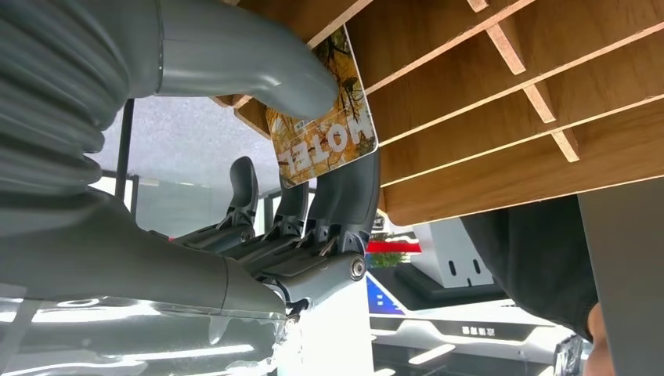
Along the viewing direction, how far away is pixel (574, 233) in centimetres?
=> 61.0 centimetres from the camera.
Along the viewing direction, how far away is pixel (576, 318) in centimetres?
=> 61.0 centimetres from the camera.
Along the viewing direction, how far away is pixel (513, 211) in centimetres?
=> 67.3 centimetres from the camera.
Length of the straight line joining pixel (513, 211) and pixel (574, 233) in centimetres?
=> approx 10.7 centimetres
